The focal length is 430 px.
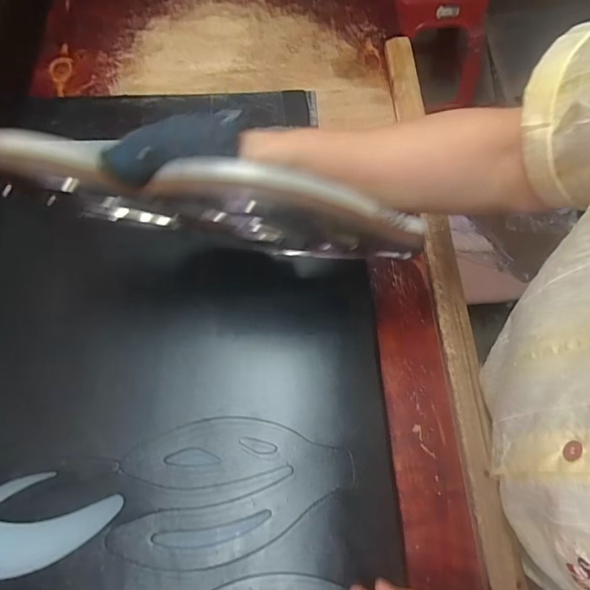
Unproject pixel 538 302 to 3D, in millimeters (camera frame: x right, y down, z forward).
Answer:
(149, 5, 244)

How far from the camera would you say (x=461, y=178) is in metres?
0.330

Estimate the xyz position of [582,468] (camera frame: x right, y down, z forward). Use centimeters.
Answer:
(14.7, 8.9, 19.3)

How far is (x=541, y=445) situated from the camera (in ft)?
0.730

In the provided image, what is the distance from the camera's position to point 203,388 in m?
0.385

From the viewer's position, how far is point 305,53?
2.113 feet

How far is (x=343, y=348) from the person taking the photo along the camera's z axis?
39.8 cm

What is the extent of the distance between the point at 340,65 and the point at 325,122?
0.102 m

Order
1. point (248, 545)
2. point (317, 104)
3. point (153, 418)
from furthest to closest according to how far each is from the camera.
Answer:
point (317, 104), point (153, 418), point (248, 545)

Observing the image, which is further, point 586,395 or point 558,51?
point 558,51

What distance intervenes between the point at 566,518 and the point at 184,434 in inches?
11.45

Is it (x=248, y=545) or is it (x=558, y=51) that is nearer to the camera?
(x=558, y=51)

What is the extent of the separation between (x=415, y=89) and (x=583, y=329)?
0.466 metres

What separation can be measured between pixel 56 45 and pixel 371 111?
43.8 centimetres

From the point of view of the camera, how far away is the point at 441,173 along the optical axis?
1.085 feet

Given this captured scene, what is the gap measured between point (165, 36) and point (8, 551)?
0.656 m

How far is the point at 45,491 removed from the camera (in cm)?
36.0

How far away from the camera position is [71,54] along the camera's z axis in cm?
66.0

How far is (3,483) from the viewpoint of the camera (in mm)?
365

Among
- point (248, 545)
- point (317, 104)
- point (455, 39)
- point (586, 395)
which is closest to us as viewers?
point (586, 395)

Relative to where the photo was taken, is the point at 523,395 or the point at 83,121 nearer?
the point at 523,395

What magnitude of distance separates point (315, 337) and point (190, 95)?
0.405 meters

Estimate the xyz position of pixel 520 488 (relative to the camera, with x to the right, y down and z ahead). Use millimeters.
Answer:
(143, 122, 243)
